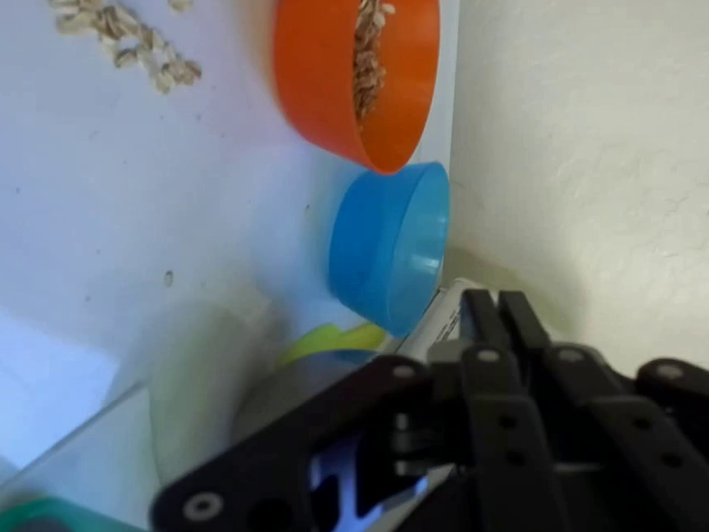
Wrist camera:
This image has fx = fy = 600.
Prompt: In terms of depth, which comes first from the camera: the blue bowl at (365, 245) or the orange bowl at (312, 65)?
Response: It looks like the orange bowl is nearer.

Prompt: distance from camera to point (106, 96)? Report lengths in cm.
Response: It's 20.2 centimeters away.

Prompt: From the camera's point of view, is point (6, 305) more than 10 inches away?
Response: No

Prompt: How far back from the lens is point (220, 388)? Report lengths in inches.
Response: Its depth is about 11.7 inches.

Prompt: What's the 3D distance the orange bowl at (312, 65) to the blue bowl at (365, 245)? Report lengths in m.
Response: approx 0.124 meters

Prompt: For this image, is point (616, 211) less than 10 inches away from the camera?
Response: No

